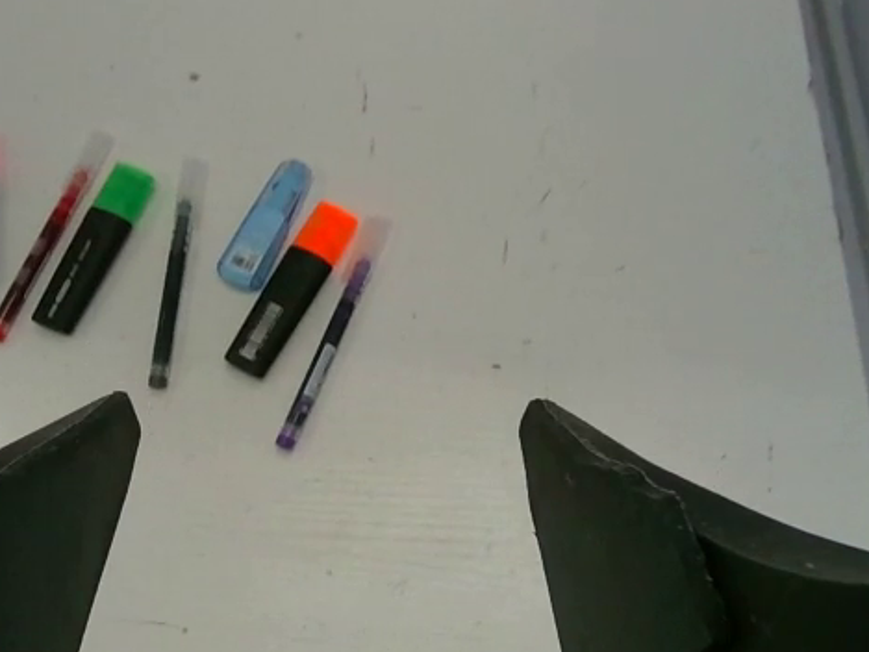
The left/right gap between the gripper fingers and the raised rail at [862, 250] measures 29.2 cm to the right.
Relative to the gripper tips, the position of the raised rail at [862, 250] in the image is higher.
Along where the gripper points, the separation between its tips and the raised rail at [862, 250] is 21.6 cm.
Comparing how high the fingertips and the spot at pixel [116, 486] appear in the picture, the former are higher.
